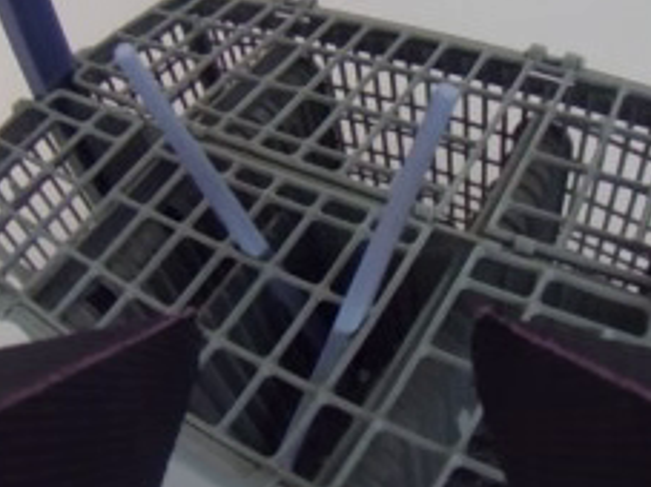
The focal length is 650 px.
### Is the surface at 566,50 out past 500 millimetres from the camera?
no

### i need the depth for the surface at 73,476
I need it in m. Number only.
0.072

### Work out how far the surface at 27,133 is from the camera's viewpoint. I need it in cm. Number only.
21.4

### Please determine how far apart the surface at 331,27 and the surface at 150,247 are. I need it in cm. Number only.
10.8

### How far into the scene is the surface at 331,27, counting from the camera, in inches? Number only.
9.2

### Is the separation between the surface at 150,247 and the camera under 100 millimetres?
no

